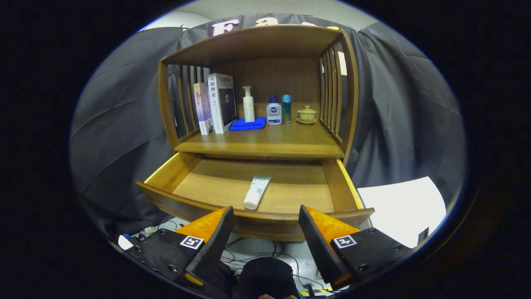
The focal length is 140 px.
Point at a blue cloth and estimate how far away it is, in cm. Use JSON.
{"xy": [240, 126], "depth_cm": 50.7}
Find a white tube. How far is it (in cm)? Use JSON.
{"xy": [260, 180], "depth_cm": 39.0}
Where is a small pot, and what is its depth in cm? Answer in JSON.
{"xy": [307, 113], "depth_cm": 50.4}
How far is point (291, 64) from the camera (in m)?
0.470
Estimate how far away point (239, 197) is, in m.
0.344
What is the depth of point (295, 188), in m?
0.373
